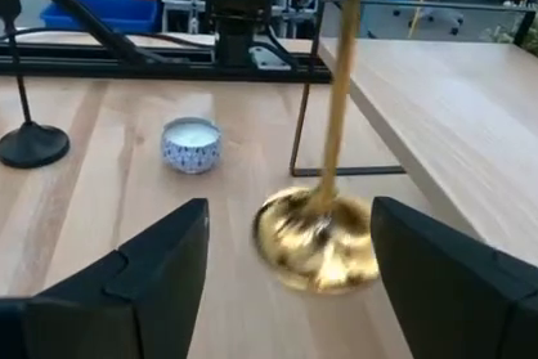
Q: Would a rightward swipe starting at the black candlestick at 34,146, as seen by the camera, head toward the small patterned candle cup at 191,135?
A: yes
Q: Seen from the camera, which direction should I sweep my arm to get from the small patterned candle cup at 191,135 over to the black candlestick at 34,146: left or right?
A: left
